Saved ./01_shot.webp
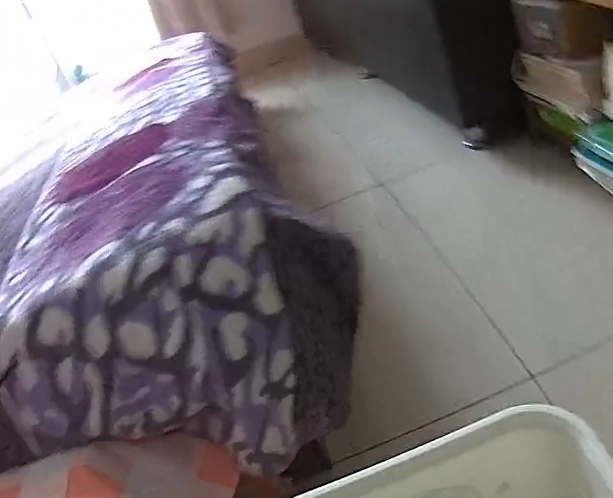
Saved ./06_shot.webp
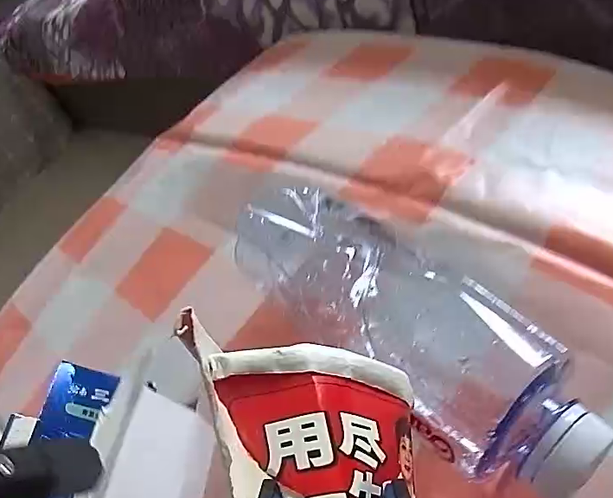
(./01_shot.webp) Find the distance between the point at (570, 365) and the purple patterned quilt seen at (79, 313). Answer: As the crow flies, the point at (570, 365) to the purple patterned quilt seen at (79, 313) is 56.4 cm.
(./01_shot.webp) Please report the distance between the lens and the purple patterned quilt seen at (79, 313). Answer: The camera sees the purple patterned quilt seen at (79, 313) at a depth of 42.6 cm.
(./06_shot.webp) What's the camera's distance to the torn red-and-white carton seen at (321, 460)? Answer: By my estimate, the torn red-and-white carton seen at (321, 460) is 11.1 cm from the camera.
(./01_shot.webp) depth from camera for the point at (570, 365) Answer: The point at (570, 365) appears at a camera distance of 60.4 cm.
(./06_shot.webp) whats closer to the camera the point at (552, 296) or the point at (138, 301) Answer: Of the point at (552, 296) and the point at (138, 301), the shallower in depth is the point at (552, 296).
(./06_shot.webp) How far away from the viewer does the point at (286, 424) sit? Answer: The distance between the camera and the point at (286, 424) comes out to 11.7 cm.
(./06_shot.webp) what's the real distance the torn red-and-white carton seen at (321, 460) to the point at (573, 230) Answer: The straight-line distance between the torn red-and-white carton seen at (321, 460) and the point at (573, 230) is 16.8 cm.
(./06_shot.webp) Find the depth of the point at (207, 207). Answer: The point at (207, 207) sits 33.9 cm from the camera.
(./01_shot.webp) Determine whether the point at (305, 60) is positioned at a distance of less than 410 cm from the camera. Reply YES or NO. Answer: YES
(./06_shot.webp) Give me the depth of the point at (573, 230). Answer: The camera sees the point at (573, 230) at a depth of 21.9 cm.
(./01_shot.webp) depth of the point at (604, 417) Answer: The camera is separated from the point at (604, 417) by 52.9 cm.
